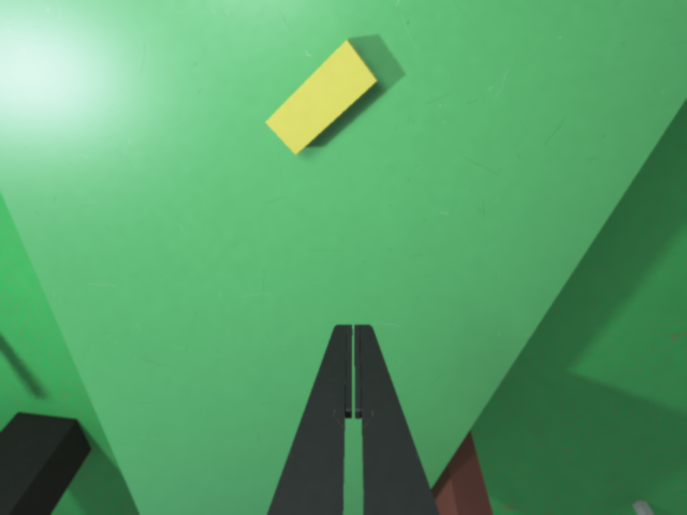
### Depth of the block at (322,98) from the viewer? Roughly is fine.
~0.31 meters

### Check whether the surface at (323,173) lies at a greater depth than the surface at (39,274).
no

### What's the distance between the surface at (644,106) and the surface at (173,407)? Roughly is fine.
~0.78 meters

